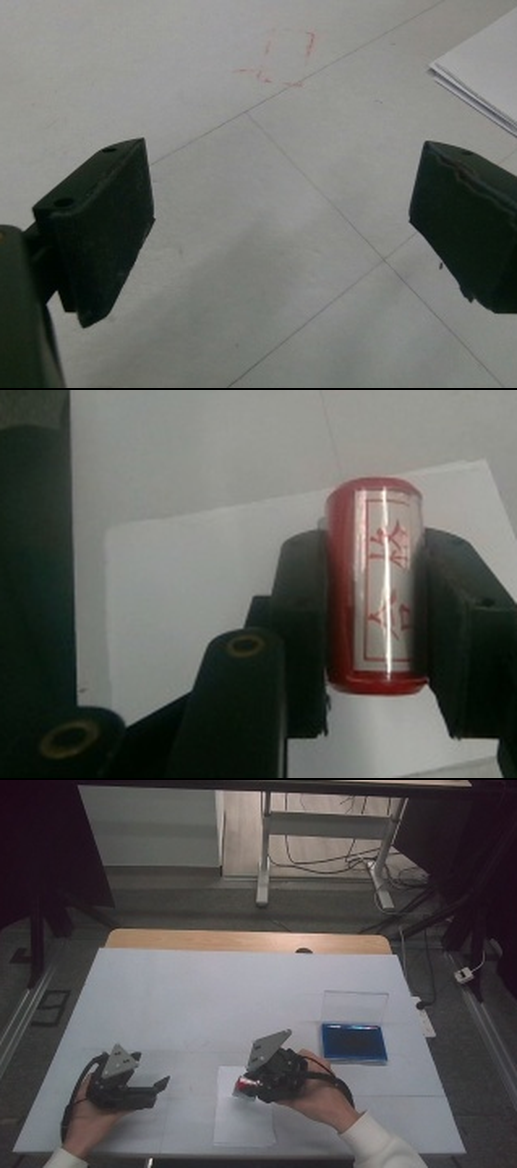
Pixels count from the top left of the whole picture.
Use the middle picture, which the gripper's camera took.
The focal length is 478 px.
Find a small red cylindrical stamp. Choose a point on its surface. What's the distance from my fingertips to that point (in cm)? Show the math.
Where the fingertips would meet: at (367, 570), depth ≈ 11.2 cm
Small red cylindrical stamp: at (375, 586), depth ≈ 9.4 cm
Ahead = object depth − fingertip depth = 9.4 − 11.2 = -1.8 cm
Right of the fingertips ≈ 0.0 cm
Down from the fingertips ≈ 0.2 cm
Straight-line distance = √(ahead² + right² + down²) = √((-1.8)² + 0.0² + 0.2²) = 1.8 cm
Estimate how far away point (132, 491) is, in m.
0.188
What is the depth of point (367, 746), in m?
0.155
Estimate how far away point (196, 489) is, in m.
0.189
